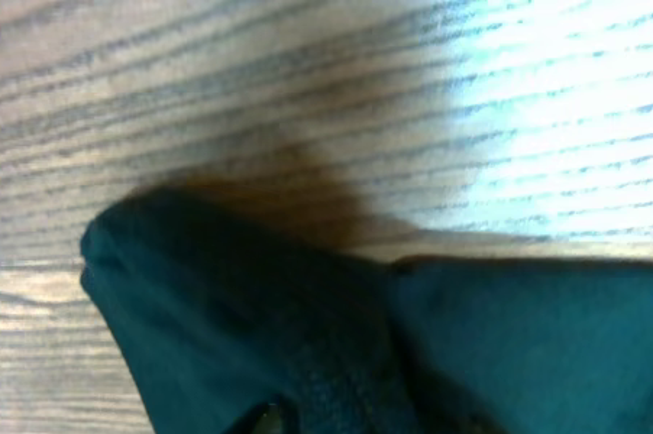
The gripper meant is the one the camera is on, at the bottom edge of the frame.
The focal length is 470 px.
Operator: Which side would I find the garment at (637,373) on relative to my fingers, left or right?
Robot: Right, as far as I can tell.
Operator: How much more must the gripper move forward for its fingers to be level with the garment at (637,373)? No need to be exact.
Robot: About 4 centimeters, forward only.
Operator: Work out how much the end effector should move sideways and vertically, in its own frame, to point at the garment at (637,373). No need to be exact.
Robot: Shift 8 centimeters to the right and 2 centimeters down.
